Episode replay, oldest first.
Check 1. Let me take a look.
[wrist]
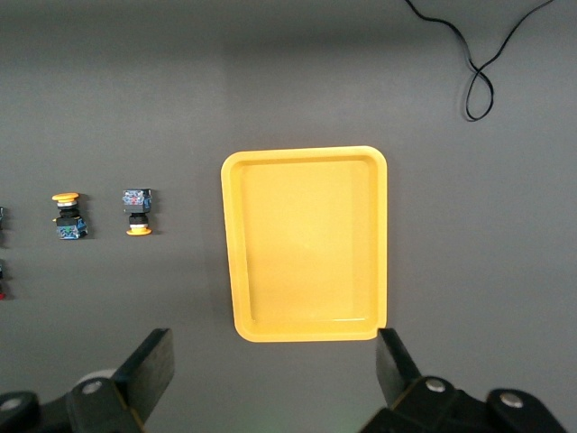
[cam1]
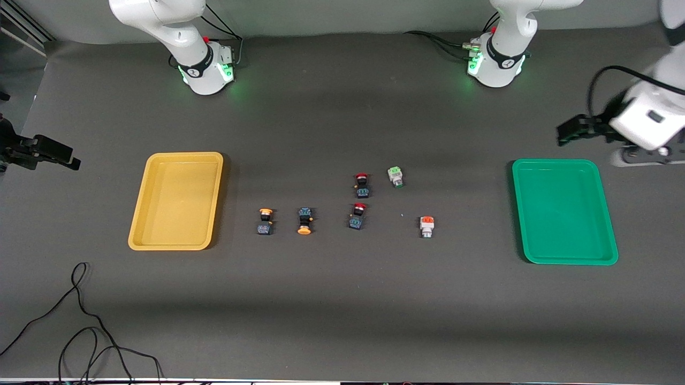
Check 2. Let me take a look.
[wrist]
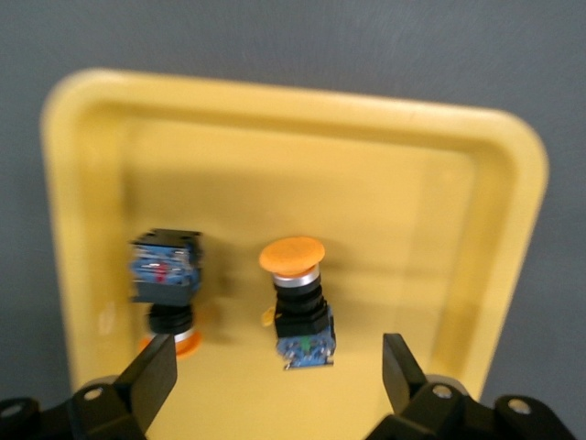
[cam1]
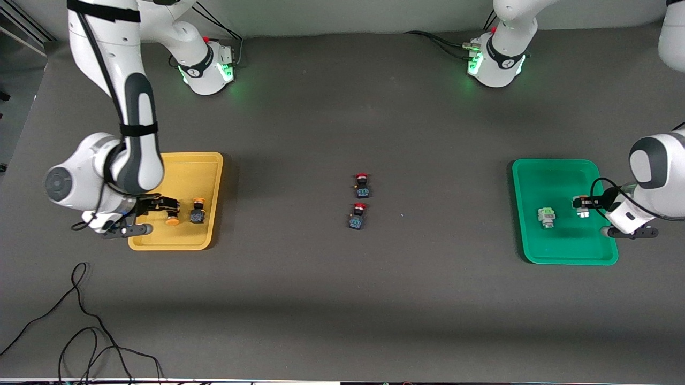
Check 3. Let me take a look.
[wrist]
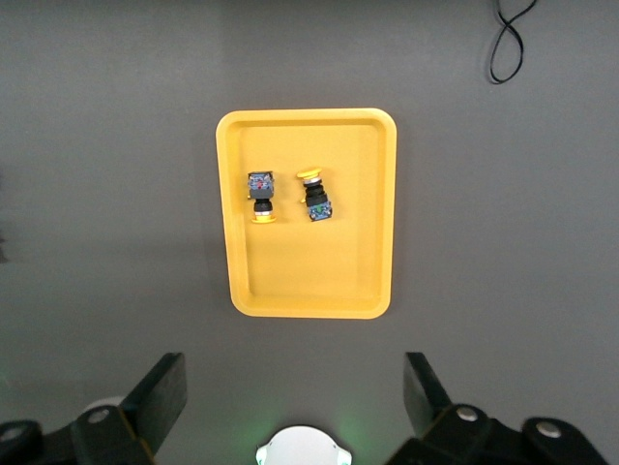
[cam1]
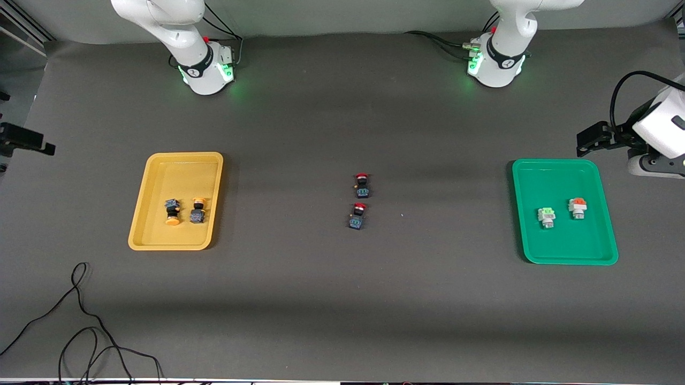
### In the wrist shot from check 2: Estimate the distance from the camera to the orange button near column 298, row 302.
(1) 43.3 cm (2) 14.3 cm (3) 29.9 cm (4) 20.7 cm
4

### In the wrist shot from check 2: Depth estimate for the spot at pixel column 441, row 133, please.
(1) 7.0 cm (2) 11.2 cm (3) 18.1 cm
3

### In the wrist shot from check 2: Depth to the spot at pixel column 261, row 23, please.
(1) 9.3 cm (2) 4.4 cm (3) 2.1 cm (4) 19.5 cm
4

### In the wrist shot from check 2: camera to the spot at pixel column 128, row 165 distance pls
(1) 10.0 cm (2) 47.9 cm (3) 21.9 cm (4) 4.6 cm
3

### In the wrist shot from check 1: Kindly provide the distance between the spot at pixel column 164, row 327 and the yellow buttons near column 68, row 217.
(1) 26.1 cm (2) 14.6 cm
1

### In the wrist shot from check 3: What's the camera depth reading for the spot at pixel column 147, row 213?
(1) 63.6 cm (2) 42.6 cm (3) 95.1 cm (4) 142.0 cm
1

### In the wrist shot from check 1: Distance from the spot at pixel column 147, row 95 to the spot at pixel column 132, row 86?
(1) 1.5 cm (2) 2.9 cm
2

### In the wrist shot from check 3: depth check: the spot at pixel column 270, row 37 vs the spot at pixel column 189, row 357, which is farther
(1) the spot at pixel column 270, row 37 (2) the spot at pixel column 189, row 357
2

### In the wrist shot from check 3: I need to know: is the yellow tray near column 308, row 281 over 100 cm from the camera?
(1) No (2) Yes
1

